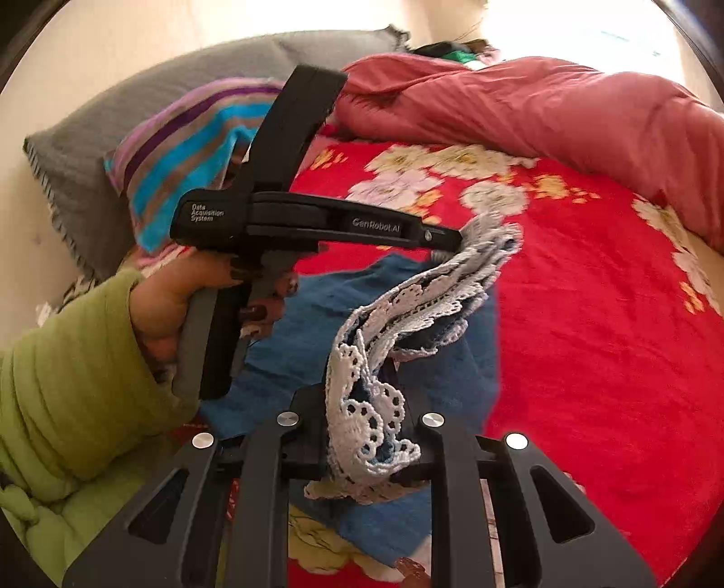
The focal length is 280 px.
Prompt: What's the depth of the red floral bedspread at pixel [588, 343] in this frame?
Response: ~17.8 cm

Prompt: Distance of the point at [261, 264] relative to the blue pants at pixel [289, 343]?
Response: ~13.2 cm

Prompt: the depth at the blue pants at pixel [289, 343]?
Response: ~24.3 cm

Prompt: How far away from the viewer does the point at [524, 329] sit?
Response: ~21.0 cm

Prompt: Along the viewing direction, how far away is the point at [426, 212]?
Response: ~37.5 cm

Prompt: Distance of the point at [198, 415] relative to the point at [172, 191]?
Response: ~53.8 cm

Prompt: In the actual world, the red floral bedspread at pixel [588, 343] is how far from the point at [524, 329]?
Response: ~6.6 cm

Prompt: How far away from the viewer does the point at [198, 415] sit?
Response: ~20.9 cm

